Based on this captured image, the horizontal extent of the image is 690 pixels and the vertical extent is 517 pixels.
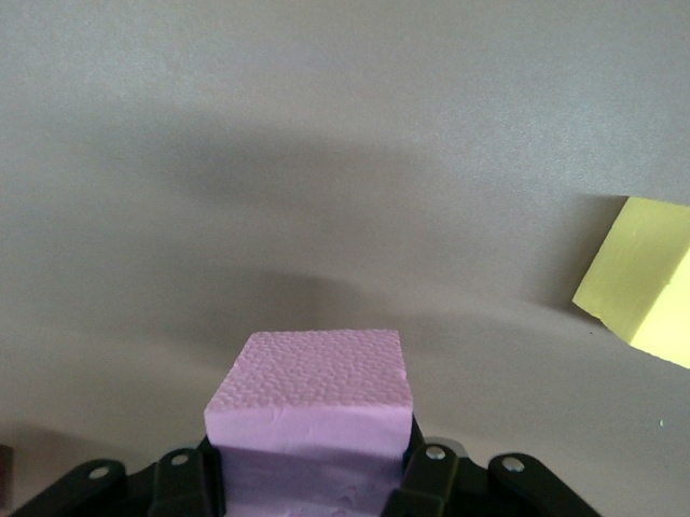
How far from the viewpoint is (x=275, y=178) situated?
0.235 meters

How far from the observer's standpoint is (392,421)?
0.365ft

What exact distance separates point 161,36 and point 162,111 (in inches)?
1.53

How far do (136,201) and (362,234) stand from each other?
0.450 ft

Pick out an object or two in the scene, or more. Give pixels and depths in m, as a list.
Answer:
- pink block (314, 414): 0.110 m

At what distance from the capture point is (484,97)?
8.33 inches

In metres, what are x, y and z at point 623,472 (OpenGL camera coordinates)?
(0.169, -0.130, -0.253)

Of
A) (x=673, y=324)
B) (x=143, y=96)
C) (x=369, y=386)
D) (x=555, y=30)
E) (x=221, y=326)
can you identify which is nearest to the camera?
(x=369, y=386)

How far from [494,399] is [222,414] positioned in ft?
0.627

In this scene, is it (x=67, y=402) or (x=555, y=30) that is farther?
(x=67, y=402)

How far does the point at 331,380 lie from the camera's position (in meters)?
0.124

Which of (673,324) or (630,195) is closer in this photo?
(673,324)

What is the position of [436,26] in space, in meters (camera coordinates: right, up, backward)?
(0.044, 0.117, -0.206)

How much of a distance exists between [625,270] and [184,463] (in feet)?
0.658

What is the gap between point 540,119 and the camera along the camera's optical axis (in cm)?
21.1

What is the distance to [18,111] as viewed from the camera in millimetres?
244

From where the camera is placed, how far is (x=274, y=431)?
111mm

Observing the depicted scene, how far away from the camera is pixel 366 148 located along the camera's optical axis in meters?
0.225
